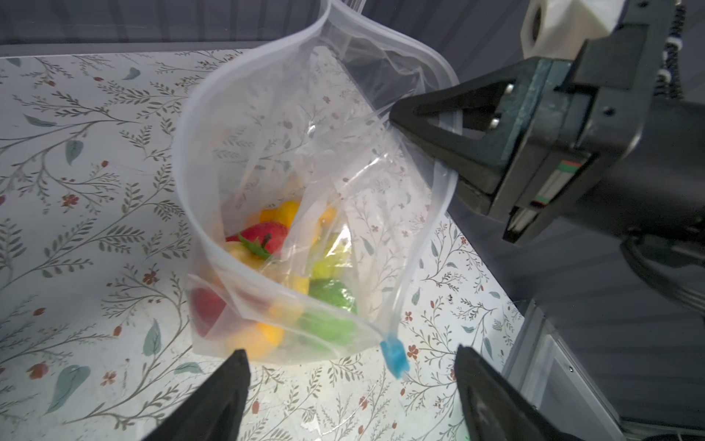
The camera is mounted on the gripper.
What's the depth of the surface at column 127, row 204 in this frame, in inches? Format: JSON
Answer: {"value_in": 11.2}
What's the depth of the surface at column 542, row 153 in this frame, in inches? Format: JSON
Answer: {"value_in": 3.5}
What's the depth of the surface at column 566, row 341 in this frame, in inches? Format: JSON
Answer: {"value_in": 20.5}
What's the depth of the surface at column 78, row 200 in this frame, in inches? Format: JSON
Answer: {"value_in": 10.5}
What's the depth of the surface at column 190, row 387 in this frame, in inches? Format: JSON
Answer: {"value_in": 9.7}
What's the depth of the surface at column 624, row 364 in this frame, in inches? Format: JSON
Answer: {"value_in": 18.2}
